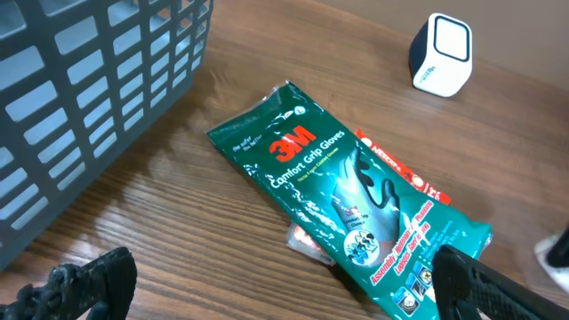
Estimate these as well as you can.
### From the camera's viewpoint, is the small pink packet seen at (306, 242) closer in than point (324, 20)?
Yes

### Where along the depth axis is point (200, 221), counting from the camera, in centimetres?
28.5 cm

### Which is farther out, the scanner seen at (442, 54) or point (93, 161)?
The scanner seen at (442, 54)

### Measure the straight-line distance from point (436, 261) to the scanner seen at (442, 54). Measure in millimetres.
492 mm

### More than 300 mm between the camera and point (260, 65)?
Yes

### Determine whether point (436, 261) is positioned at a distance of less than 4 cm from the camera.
No

